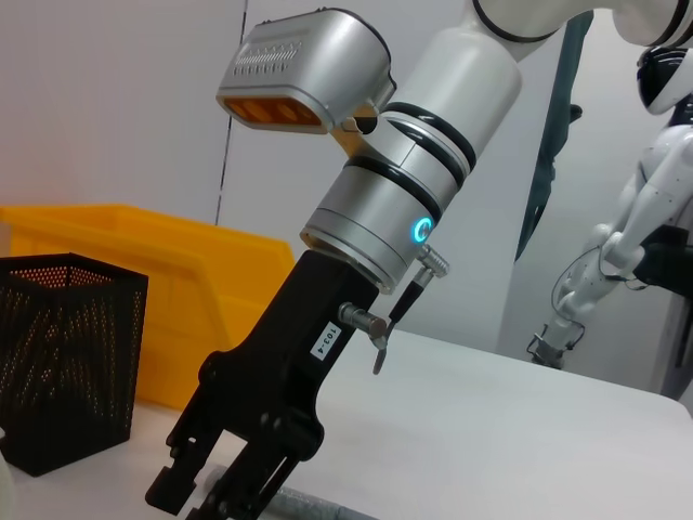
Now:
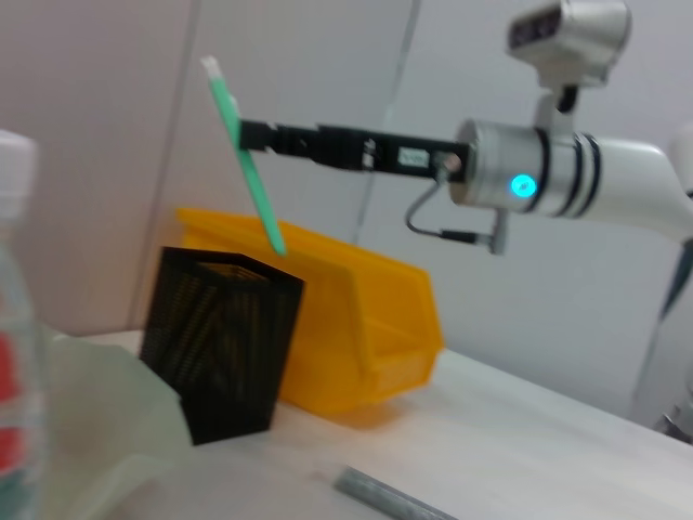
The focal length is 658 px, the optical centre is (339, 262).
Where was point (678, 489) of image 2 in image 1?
[545, 416]
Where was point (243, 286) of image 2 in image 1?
[71, 294]
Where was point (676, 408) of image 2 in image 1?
[544, 326]
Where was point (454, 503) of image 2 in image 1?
[332, 477]
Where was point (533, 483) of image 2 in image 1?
[410, 438]
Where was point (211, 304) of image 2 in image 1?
[37, 319]
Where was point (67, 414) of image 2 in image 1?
out of view
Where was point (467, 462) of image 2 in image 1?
[345, 429]
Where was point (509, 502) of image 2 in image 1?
[387, 463]
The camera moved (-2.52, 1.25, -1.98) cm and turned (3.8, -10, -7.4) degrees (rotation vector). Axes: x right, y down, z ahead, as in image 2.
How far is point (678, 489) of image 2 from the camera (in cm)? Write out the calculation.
In image 1: (545, 416)
Lens distortion: small
Without the rotation = (545, 416) rotated by (-3.8, 10, 7.4) degrees = (658, 512)
Shift in y = 512 - 489 = 23 px
Pixels from centre = 512 - 262 = 250 px
Depth = (focal length * move down - pixels from centre * move ahead) / shift = (658 * 1.25 - 250 * (-1.98)) / 23 = (822.5 - (-495)) / 23 = 1317.5 / 23 = 57.3 cm
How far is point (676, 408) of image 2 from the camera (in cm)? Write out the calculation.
In image 1: (544, 326)
Lens distortion: small
Without the rotation = (544, 326) rotated by (-3.8, 10, 7.4) degrees = (667, 413)
Shift in x = 667 - 676 = -9 px, too small to triangulate
Depth ≈ 192.8 cm
